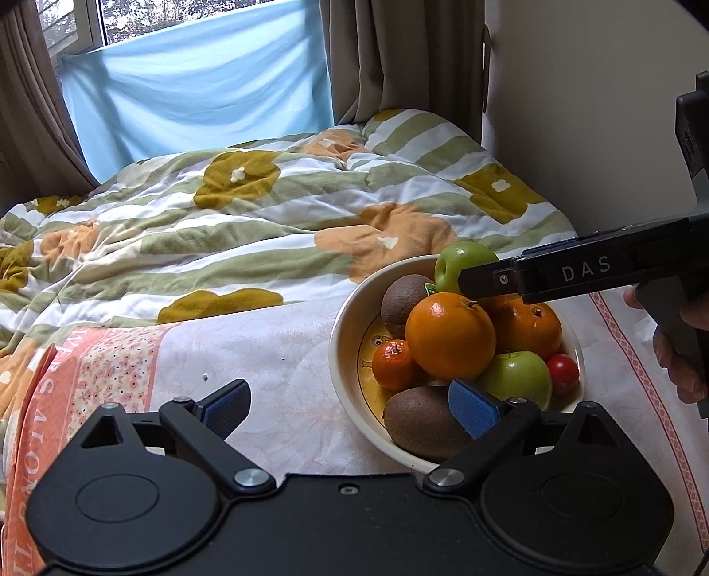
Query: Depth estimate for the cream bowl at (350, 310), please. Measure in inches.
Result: 10.2
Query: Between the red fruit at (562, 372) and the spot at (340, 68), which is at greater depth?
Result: spot at (340, 68)
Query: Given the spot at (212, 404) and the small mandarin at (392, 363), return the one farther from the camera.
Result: small mandarin at (392, 363)
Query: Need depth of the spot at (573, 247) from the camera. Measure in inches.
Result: 4.3
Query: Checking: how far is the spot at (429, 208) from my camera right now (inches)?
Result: 26.8
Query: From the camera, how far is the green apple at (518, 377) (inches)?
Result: 7.3
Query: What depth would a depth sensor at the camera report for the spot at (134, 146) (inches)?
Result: 43.5
